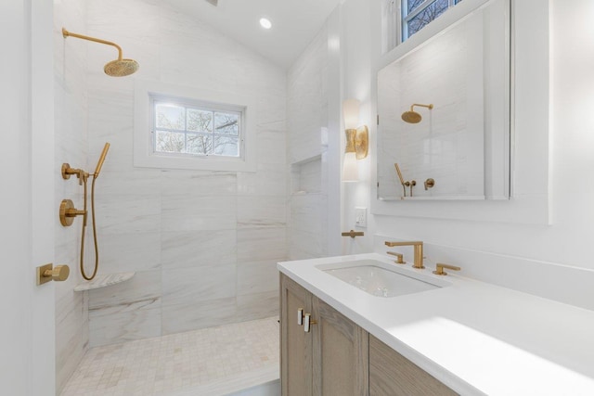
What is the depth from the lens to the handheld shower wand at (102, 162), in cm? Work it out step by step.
Edges: (108, 142), (94, 178)
Actual size parallel to the image plane ≈ 27.6 cm
Apparent size = √((108 - 94)² + (178 - 142)²) = 39 px
Focal length ≈ 260 px
Distance from the camera = focal length · actual size / apparent size = 260 · 27.6 / 39 = 184.0 cm
